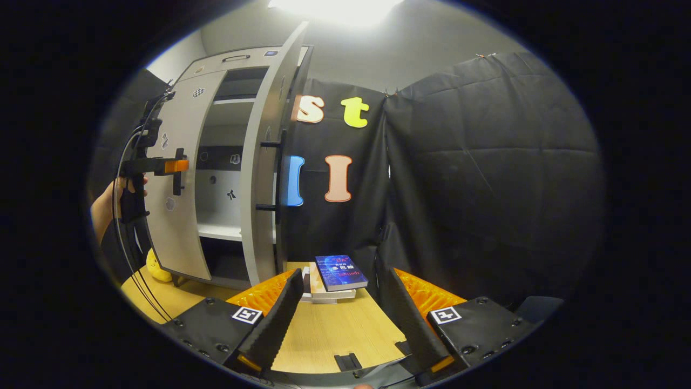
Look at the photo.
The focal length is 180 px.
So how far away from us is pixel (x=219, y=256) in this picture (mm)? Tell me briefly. From the viewpoint of this photo, pixel (x=219, y=256) is 590 mm away.
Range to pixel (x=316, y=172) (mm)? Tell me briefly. The z-distance from the camera to pixel (x=316, y=172) is 1042 mm.
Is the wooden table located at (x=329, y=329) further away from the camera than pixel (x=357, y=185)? no
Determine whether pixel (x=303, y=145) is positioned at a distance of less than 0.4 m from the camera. no
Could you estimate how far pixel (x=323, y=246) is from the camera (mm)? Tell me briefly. The camera sees pixel (x=323, y=246) at a depth of 1118 mm.
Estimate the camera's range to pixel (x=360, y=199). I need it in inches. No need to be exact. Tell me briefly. Pixel (x=360, y=199) sits 45 in from the camera.
